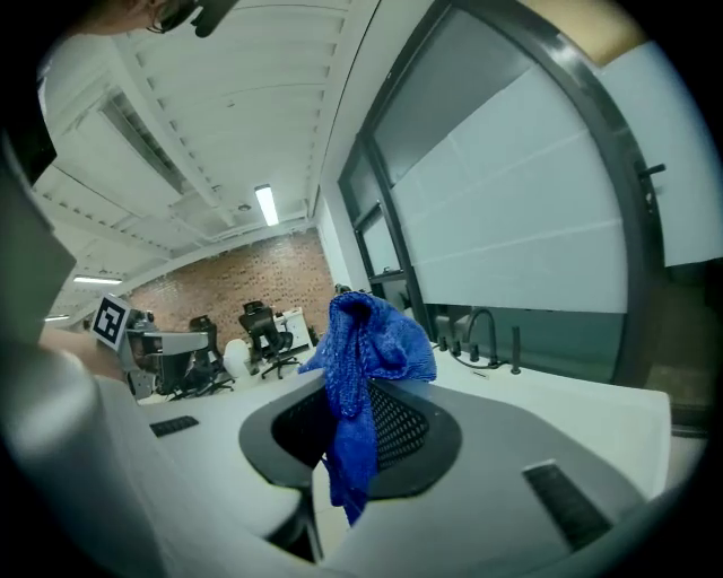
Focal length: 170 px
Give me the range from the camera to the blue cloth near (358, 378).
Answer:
95 mm
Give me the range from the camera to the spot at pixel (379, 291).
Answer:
2251 mm
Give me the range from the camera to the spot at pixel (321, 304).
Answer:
3180 mm
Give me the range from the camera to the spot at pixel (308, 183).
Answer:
2336 mm
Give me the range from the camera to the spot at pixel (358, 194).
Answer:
1946 mm
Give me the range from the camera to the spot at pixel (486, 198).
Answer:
728 mm
